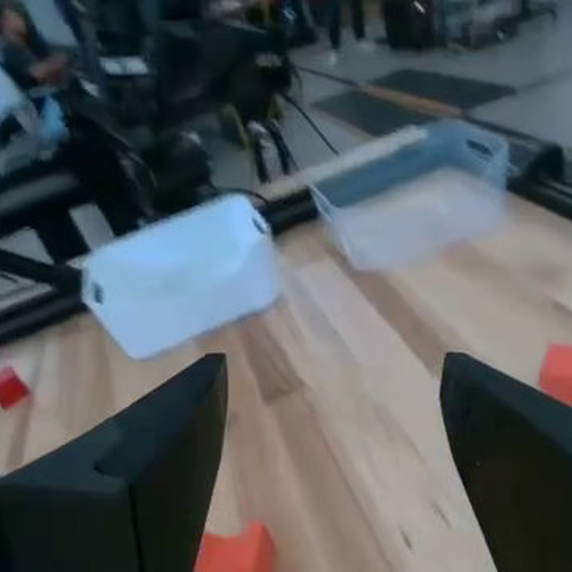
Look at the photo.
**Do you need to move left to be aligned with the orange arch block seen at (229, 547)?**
yep

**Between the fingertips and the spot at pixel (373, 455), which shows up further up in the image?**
the fingertips

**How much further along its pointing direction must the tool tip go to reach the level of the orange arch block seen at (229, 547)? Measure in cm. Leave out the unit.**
15

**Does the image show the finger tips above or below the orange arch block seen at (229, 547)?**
above

